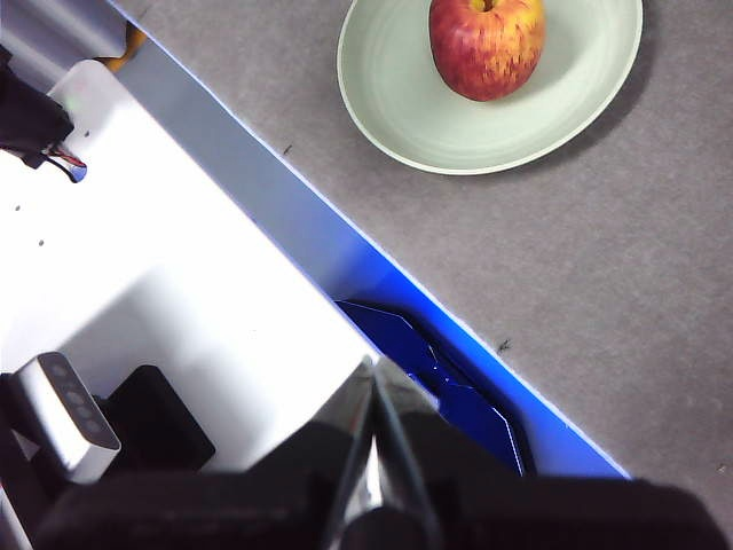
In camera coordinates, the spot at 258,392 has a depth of 0.355 m.
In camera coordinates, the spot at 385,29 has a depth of 0.396 m.
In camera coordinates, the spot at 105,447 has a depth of 0.254 m.
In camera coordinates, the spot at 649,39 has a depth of 0.335 m.
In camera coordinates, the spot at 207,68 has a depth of 0.439 m.
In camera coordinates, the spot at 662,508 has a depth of 0.055 m.
